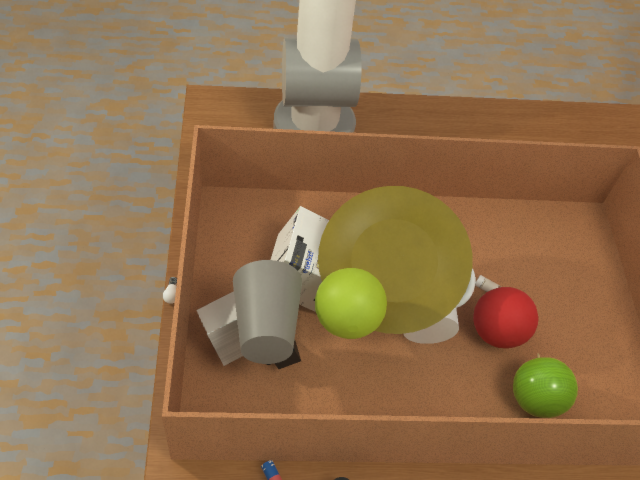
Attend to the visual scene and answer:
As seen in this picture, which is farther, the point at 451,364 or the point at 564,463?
the point at 451,364

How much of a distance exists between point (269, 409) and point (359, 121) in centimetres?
49.9

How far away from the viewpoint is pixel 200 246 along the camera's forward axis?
1011 millimetres

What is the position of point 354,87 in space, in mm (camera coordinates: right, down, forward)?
(47, -207, 1027)

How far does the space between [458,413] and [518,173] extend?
0.359 meters

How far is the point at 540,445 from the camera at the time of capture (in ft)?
2.713

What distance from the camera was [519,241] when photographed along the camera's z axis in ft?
3.486

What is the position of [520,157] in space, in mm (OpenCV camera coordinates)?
(275, -113, 1034)

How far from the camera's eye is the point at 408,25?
244.1 centimetres

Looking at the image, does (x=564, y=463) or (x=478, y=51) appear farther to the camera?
(x=478, y=51)

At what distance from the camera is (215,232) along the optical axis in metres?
1.026

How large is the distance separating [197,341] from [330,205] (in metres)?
0.280

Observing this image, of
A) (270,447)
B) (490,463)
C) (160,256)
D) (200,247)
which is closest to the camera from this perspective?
(270,447)

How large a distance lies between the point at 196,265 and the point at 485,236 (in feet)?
1.323

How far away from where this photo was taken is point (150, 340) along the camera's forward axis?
170.0cm

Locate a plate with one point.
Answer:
[402,253]

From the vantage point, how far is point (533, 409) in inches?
34.24

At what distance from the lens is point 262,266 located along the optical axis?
824 mm
